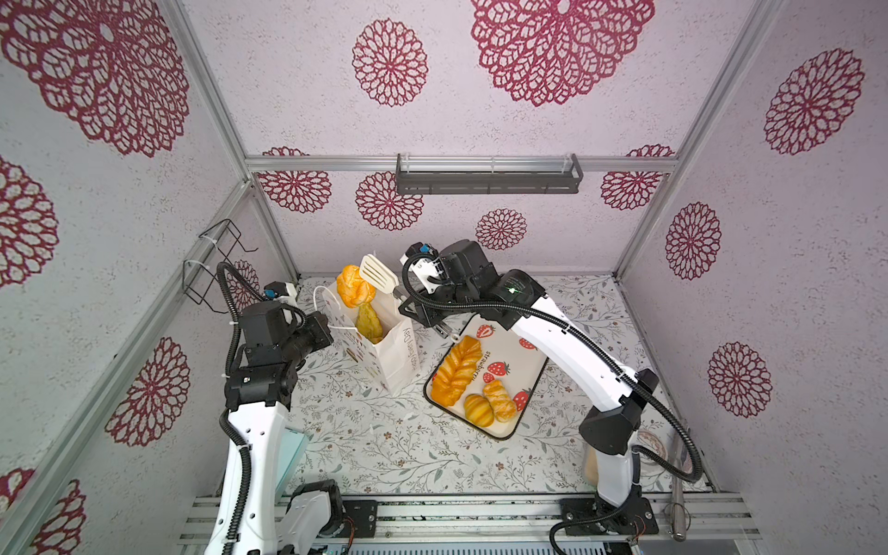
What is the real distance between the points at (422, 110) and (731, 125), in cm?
72.7
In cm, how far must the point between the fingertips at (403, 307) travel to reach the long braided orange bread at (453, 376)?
33.2
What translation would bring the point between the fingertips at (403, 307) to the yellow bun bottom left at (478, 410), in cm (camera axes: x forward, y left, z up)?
16.7, -17.3, -26.2
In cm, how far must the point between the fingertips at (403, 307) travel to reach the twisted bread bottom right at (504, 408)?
39.3
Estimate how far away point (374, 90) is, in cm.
82.2
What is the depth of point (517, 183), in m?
0.90
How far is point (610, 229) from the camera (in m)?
1.15
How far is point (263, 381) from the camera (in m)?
0.48
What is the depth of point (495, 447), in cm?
86.2
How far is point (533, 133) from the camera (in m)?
0.90
